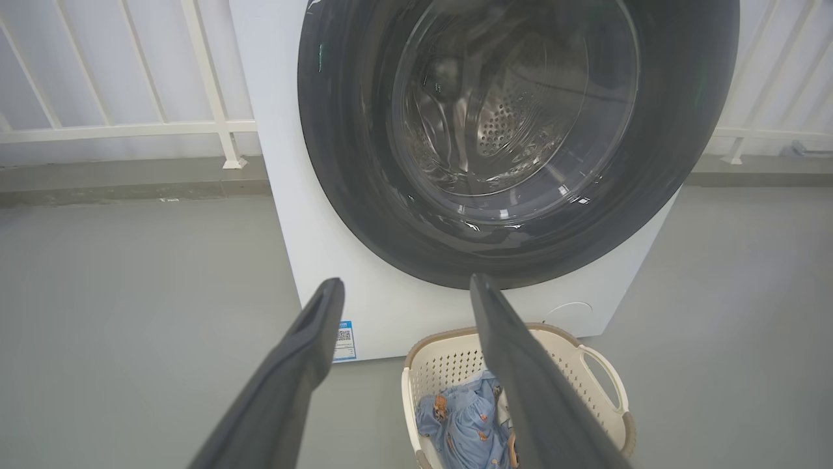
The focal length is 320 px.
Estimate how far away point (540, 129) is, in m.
0.45
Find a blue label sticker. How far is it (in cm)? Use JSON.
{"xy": [348, 354], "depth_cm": 56.9}
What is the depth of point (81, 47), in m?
0.91
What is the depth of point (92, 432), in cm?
47.9
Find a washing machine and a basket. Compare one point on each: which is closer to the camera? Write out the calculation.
Washing machine: pixel (484, 127), depth ≈ 44.6 cm
Basket: pixel (444, 360), depth ≈ 52.3 cm
Depths: 44.6 < 52.3
Closer to the camera: washing machine
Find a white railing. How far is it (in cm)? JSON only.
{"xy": [221, 126], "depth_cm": 105.0}
